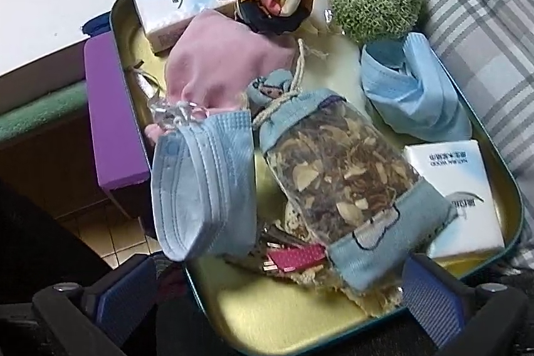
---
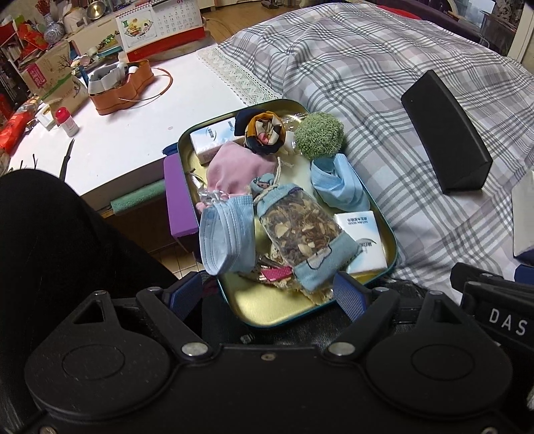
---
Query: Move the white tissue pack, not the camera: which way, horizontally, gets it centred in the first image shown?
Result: left
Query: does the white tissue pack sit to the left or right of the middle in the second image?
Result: right
